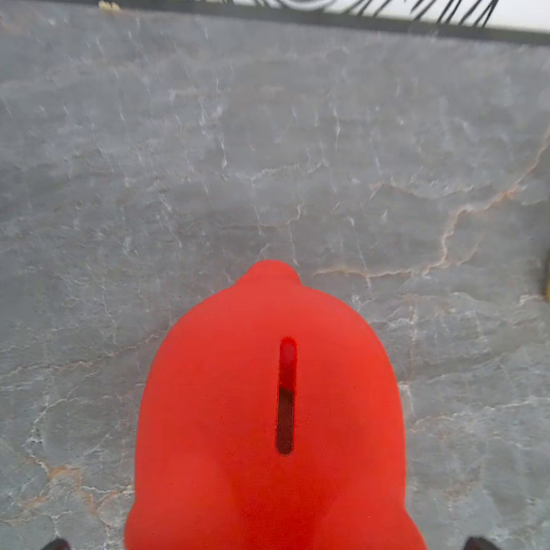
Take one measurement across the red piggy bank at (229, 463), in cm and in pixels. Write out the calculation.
Actual span ≈ 8.4 cm
Edges: (135, 481), (404, 431)
Span in the image = √((404 − 135)² + (481 − 431)²) = 274 px
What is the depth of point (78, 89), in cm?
26.9
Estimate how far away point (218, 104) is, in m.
0.272
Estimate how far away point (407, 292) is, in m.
0.243
